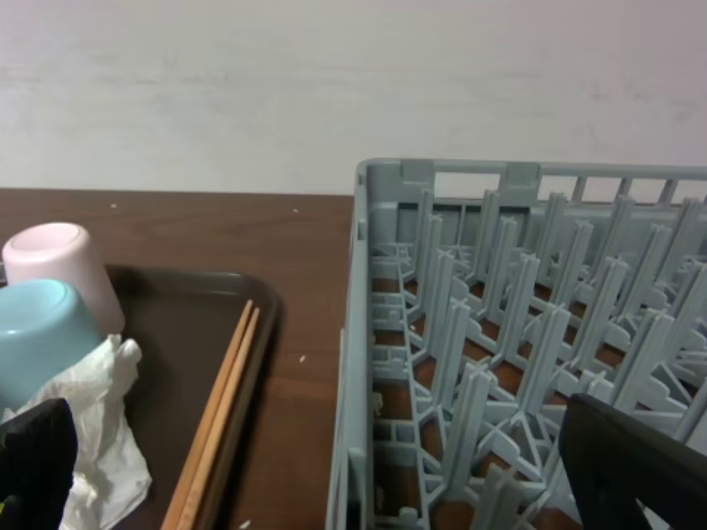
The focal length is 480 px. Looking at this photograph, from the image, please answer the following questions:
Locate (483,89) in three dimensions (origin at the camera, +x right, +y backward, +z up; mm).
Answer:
(144, -544, 197)

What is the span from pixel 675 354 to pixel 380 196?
0.251m

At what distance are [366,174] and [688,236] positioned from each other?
257 millimetres

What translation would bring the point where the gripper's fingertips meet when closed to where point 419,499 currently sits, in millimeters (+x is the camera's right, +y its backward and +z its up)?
(40, -150, -85)

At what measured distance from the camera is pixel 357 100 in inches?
21.63

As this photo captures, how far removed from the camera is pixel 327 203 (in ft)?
1.919

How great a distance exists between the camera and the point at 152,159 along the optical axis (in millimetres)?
585

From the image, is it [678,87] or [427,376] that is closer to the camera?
[427,376]

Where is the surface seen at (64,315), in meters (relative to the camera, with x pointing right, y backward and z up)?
(-0.160, -0.252, -0.028)

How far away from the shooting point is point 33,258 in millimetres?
295

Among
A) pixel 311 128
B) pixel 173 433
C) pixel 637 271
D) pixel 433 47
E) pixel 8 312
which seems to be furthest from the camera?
pixel 311 128

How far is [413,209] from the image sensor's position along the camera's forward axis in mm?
446

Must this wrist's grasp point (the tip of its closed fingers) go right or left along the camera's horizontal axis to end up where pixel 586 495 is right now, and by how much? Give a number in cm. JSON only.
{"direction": "right", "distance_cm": 4.8}

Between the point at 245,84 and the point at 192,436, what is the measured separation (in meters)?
0.405

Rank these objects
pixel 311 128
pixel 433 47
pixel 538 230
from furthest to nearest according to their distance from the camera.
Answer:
pixel 311 128 > pixel 433 47 > pixel 538 230

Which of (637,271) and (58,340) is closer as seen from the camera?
(58,340)

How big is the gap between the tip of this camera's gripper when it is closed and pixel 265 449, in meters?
0.205

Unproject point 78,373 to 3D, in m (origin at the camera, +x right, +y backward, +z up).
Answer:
(-0.150, -0.249, -0.059)

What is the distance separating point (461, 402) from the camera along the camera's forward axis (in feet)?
0.735

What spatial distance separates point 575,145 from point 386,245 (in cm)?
28.3

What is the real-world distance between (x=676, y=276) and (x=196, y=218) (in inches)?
18.40

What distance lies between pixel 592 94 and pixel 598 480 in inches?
22.27

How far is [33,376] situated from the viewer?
9.37 inches

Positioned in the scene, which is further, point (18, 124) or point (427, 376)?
point (18, 124)

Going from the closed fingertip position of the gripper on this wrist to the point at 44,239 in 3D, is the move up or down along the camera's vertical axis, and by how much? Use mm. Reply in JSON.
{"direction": "up", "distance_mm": 52}

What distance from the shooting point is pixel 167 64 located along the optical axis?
1.732ft

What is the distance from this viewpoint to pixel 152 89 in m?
0.542
